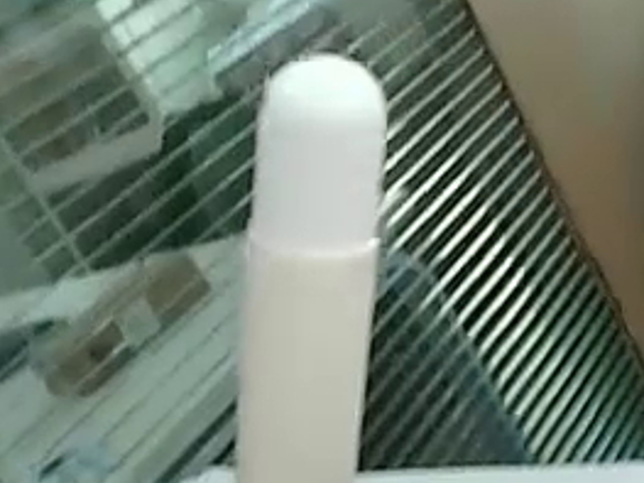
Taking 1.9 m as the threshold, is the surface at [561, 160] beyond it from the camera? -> No
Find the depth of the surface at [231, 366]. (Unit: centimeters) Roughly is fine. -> 89 cm
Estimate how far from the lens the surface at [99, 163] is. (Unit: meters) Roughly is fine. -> 0.83 m
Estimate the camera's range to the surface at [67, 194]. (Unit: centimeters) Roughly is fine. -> 81 cm
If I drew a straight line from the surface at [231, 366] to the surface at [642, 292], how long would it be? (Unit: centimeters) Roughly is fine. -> 56 cm
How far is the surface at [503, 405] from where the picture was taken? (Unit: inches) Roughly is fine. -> 43 in
